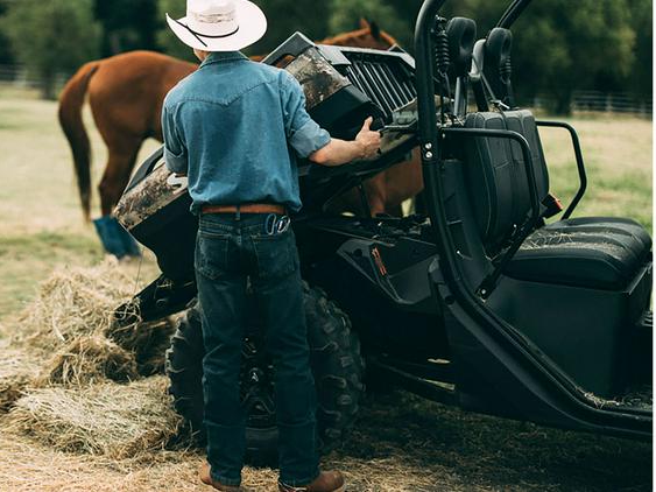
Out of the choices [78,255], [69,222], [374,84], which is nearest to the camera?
[374,84]

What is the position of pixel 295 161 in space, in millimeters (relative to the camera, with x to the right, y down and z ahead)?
(-103, -267, 3185)

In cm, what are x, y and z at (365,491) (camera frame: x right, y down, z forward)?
(12, 82, 338)

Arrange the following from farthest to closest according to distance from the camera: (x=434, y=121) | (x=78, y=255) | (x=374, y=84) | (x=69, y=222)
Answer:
(x=69, y=222)
(x=78, y=255)
(x=374, y=84)
(x=434, y=121)

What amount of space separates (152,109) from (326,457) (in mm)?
5614

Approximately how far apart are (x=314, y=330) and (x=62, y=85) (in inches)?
1091

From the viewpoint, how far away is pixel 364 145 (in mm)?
3078

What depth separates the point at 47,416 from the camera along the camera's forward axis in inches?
151

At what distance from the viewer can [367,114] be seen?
3.37 meters

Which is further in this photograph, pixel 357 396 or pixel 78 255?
pixel 78 255

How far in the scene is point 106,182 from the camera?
8.59 meters

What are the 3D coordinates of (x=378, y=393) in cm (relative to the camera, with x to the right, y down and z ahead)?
(22, 65, 446)

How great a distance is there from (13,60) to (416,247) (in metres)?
30.1

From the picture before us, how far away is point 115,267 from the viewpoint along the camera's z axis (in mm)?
4973

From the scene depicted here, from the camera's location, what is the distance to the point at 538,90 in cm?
684

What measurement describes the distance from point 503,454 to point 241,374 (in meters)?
1.06

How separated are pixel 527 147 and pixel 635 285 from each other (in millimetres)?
623

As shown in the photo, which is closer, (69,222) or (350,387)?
(350,387)

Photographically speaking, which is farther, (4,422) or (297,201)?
(4,422)

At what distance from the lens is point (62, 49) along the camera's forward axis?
31.3m

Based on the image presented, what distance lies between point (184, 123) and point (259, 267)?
50 cm

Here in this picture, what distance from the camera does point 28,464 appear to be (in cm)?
357

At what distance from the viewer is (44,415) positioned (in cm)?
385
